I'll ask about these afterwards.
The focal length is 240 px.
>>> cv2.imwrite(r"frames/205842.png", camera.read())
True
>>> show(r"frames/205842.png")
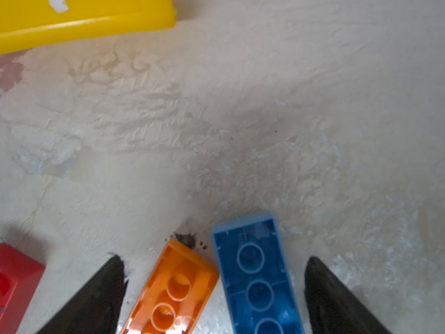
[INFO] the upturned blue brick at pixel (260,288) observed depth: 121mm
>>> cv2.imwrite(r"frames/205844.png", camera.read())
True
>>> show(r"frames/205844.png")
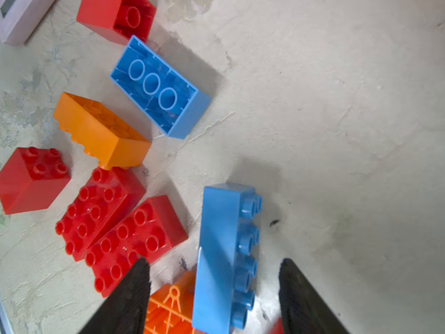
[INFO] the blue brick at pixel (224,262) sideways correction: right by 4mm
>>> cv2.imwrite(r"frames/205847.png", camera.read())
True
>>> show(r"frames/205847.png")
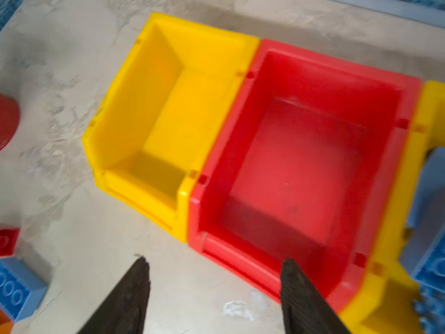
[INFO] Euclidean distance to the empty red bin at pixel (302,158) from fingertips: 179mm
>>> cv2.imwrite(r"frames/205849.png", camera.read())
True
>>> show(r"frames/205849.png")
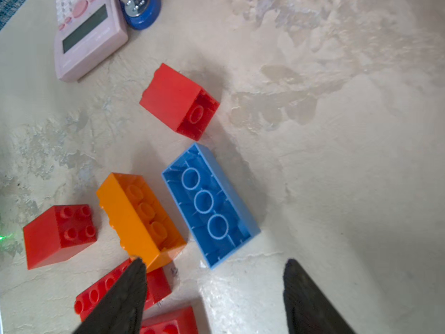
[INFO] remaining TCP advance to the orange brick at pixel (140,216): 58mm
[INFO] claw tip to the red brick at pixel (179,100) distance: 101mm
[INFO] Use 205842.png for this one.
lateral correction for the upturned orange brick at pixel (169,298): left by 25mm
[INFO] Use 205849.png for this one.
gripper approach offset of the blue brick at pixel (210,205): 58mm
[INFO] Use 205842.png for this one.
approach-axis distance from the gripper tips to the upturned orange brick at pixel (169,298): 18mm
